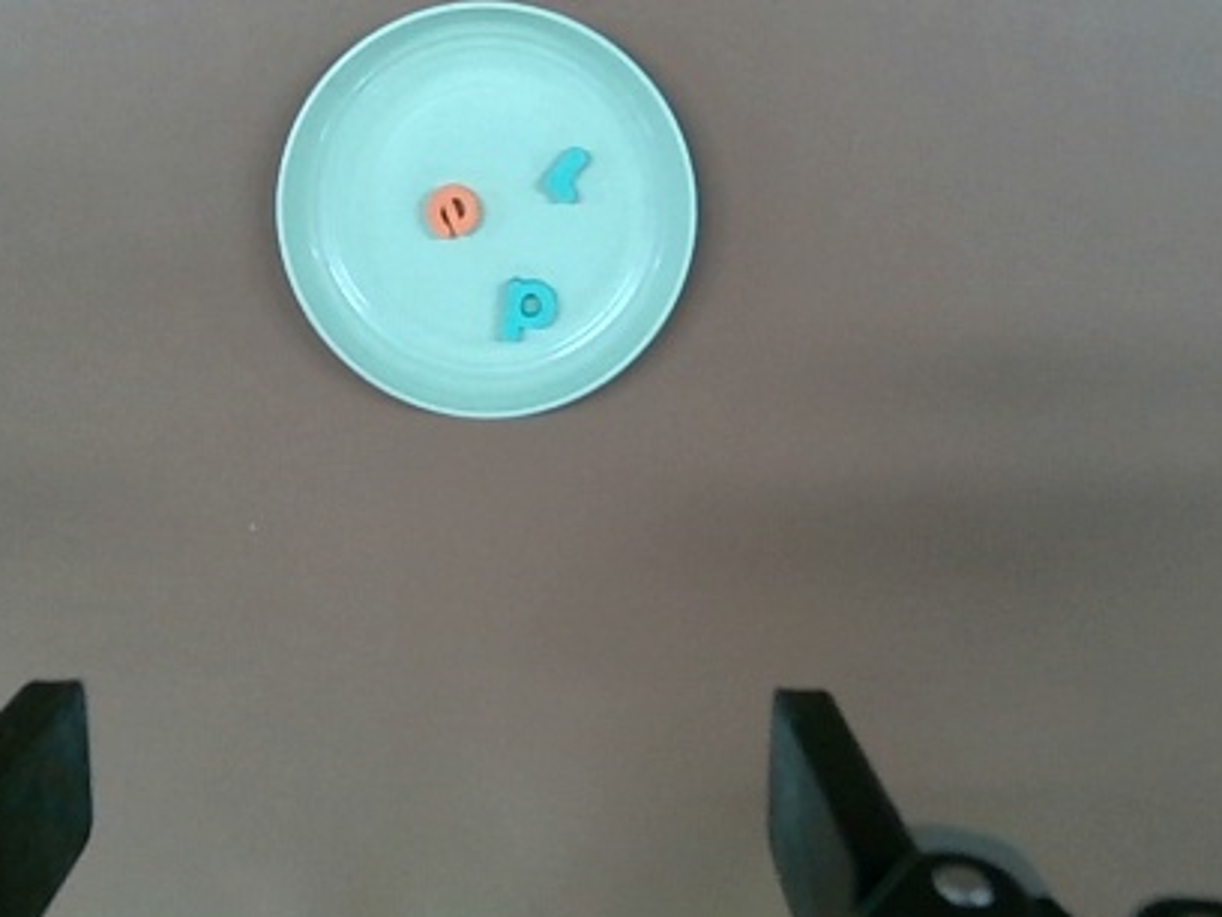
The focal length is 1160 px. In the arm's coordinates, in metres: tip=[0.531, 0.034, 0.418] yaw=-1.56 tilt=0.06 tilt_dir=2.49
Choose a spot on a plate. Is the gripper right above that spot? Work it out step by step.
Plate: pixel (486, 184)
Where the gripper would land: (518, 274)
Error right in the picture ≈ -0.015 m
Error up in the picture ≈ 0.044 m
Picture right, in the arm's axes = (cos(yaw), sin(yaw)) = (cos(-1.56), sin(-1.56)) = (0.011, -1.000)
Picture up, in the arm's axes = (-sin(yaw), cos(yaw)) = (1.000, 0.011)
Move = error right × picture right + error up × picture up = -0.015 × (0.011, -1.000) + 0.044 × (1.000, 0.011) = (0.044, 0.015) m
New position = tip + move = (0.531, 0.034) + (0.044, 0.015) = (0.575, 0.049) m
Length of the move = √(0.044² + 0.015²) = 0.046 m
Lined up (within 0.02 m)? 0.046 ≥ 0.02, so no
